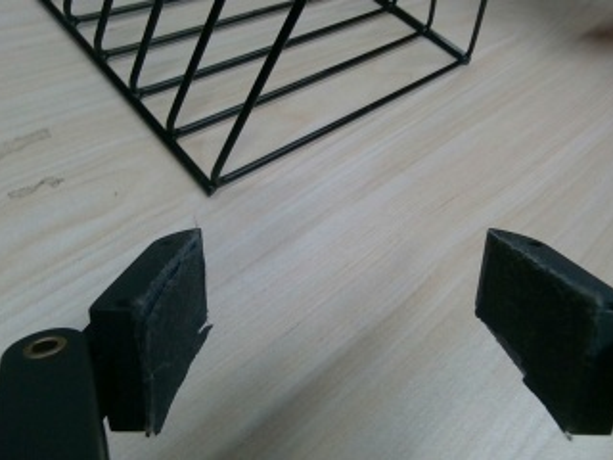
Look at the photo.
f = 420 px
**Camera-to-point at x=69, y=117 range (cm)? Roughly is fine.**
18

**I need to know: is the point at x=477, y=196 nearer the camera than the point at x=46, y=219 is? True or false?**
False

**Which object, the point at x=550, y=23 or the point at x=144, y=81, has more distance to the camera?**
point at x=550, y=23

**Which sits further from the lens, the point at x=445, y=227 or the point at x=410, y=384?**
point at x=445, y=227

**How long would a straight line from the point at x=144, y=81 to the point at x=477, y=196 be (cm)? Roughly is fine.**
17

